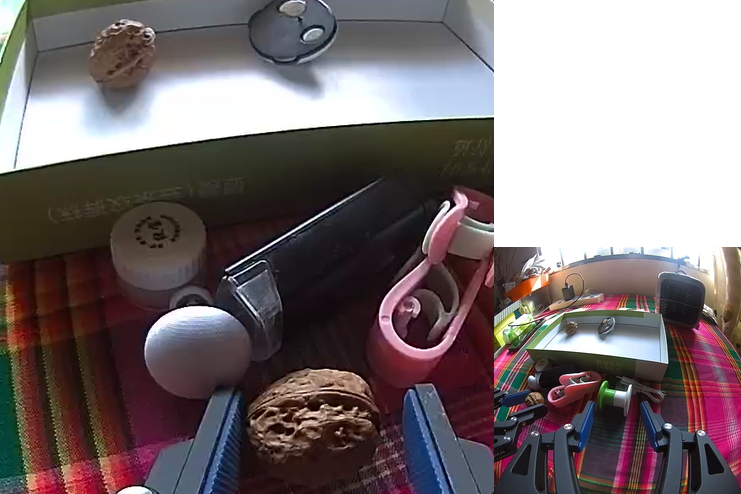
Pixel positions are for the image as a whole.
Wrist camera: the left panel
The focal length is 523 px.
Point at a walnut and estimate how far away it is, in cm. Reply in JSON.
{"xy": [313, 424], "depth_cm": 10.4}
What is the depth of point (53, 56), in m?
0.218
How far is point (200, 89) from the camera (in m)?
0.211
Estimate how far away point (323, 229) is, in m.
0.134
